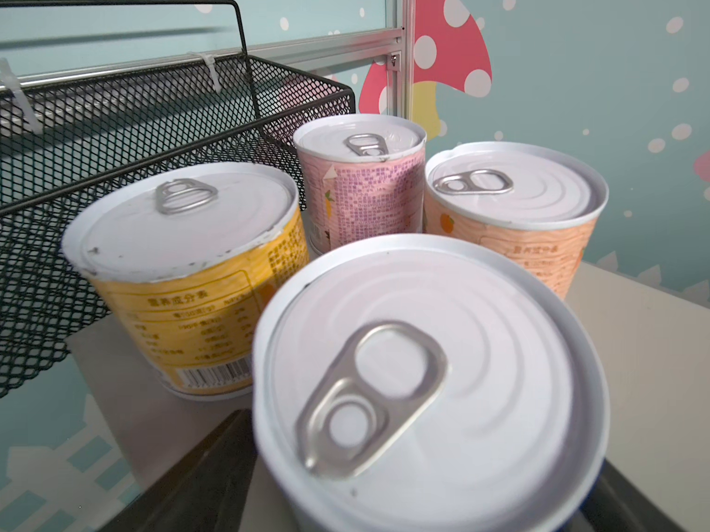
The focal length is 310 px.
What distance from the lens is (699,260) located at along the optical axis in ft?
1.319

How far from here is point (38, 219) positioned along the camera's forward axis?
15.3cm

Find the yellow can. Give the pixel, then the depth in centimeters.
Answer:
[191, 280], 9.9 centimeters

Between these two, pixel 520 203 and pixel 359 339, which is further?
pixel 520 203

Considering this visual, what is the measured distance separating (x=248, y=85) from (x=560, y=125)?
439 millimetres

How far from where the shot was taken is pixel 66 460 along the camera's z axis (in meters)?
0.388

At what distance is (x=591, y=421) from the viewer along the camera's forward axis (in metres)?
0.053

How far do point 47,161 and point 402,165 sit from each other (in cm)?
28.2

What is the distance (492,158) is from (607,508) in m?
0.128

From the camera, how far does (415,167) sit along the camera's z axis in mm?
162

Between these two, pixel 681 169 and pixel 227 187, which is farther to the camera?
pixel 681 169

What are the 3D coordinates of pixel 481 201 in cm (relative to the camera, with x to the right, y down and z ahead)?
(5.1, -2.4, 11.8)

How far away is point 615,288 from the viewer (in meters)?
0.157

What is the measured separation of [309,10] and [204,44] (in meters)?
0.154

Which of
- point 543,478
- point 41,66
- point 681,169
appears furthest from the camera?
point 681,169

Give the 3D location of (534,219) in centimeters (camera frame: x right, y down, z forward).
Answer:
(6.5, -1.6, 10.5)

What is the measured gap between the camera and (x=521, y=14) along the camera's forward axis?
15.96 inches

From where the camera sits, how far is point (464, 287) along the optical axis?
0.080 metres
